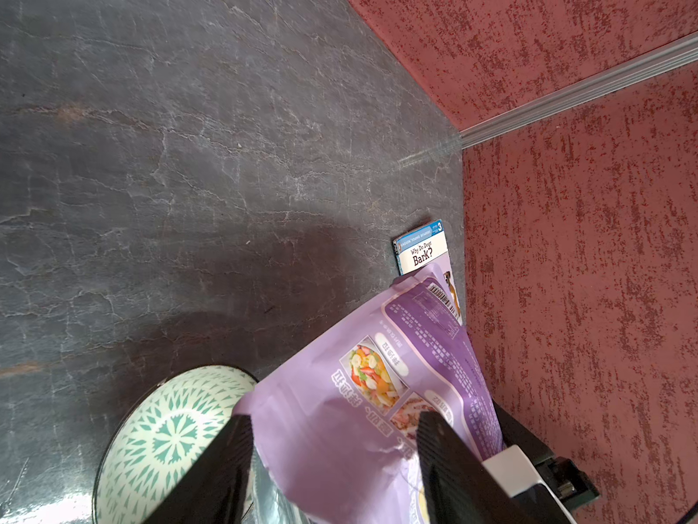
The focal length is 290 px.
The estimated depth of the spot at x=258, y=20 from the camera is 0.338 m.
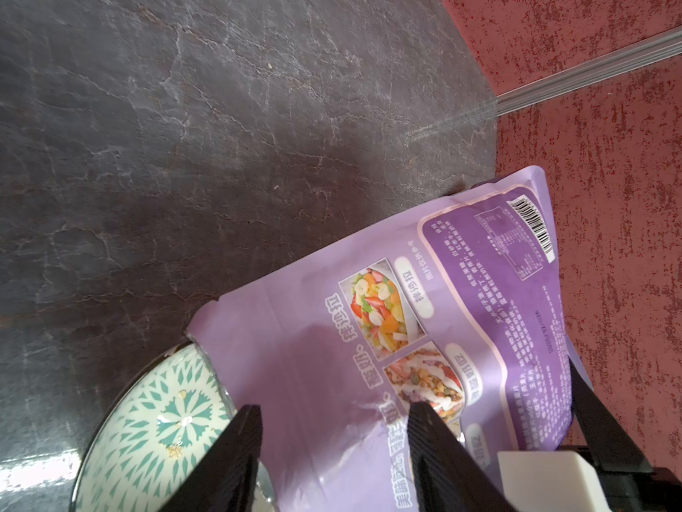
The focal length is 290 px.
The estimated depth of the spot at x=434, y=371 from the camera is 0.128 m.
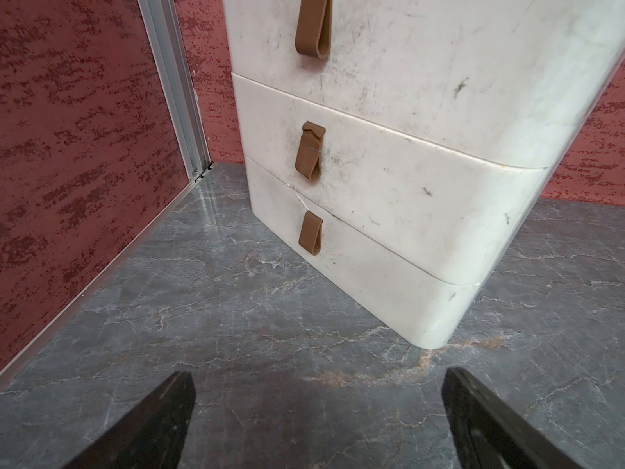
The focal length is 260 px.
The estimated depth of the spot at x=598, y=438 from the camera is 0.172 m.
